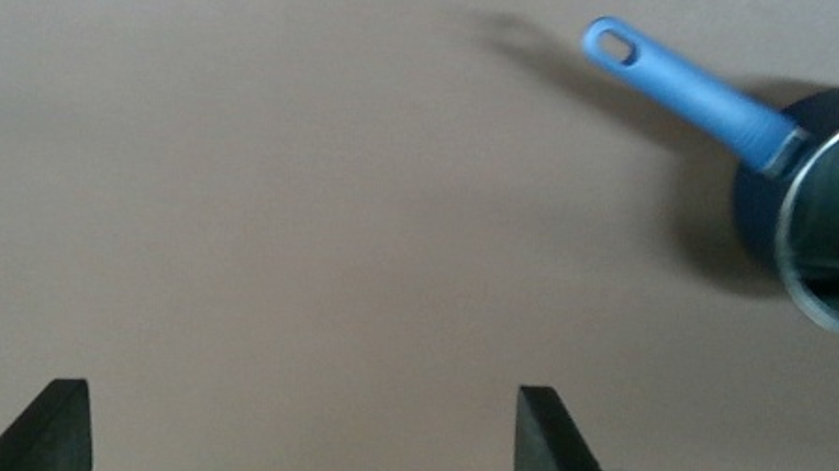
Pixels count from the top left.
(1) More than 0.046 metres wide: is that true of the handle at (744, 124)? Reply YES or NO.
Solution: NO
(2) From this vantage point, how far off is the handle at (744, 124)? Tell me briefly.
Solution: The depth is 0.454 metres.
